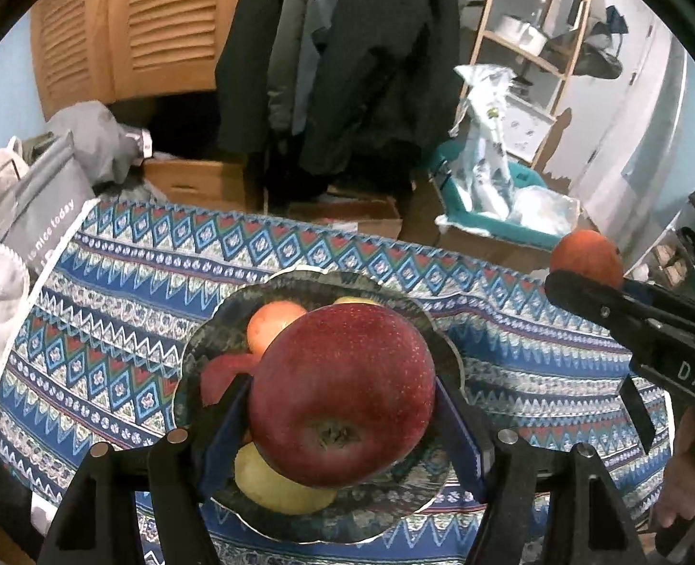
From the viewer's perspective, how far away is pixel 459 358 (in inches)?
9.43

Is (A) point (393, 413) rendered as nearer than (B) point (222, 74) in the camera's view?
Yes

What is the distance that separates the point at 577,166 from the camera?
1.369 metres

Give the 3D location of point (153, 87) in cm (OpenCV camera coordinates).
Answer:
(-45.5, -47.5, 47.0)

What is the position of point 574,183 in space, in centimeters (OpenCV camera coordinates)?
(154.5, -69.7, 147.5)

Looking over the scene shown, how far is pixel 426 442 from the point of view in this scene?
0.758ft

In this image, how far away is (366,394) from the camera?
8.0cm

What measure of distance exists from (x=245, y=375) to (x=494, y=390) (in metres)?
0.261

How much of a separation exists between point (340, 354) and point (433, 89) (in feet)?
1.859

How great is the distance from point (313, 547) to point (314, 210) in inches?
27.61

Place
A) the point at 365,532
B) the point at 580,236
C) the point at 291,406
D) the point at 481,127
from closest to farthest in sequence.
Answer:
the point at 291,406 < the point at 580,236 < the point at 365,532 < the point at 481,127

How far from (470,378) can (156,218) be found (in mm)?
422

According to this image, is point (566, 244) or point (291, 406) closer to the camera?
point (291, 406)

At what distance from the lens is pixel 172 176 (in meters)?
0.684

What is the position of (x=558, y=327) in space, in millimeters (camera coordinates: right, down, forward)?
(317, 63, 354)

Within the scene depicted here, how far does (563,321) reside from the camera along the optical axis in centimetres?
36.0

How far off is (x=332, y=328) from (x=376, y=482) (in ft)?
0.669

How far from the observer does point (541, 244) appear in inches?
21.52

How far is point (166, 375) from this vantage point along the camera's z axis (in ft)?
0.792

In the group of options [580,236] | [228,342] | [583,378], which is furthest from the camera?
[583,378]

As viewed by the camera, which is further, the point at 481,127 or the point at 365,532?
the point at 481,127

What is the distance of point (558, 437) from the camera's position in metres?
0.258

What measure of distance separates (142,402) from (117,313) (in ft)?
0.360
